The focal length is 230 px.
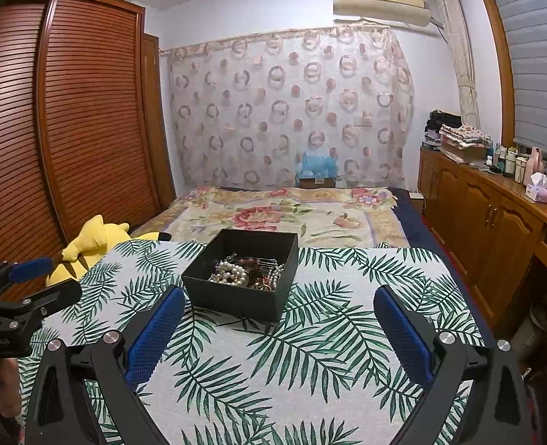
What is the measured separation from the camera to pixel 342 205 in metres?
1.266

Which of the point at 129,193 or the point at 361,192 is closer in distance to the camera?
the point at 129,193

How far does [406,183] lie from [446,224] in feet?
2.227

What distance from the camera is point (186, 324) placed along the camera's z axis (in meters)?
0.275

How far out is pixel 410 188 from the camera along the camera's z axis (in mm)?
1980

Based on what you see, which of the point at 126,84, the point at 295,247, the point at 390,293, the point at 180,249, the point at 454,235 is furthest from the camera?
the point at 454,235

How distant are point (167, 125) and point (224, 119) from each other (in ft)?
2.149

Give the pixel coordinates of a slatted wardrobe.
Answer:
[71, 137]

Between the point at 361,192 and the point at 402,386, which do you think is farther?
the point at 361,192

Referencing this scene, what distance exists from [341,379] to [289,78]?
213.7cm

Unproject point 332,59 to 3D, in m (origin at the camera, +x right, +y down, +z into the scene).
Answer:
(0.505, -1.415, 1.634)

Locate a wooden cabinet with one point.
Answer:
[501, 229]

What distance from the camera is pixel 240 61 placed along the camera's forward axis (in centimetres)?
176.4

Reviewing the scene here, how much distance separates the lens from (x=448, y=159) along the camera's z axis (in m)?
1.329

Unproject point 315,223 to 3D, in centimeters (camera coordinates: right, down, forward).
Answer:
(20.2, 0.5, 111.7)

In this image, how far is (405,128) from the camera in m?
1.735

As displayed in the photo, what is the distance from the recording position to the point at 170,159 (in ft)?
7.565

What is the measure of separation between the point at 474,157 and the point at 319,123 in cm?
133.9

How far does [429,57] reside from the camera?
1.374 metres
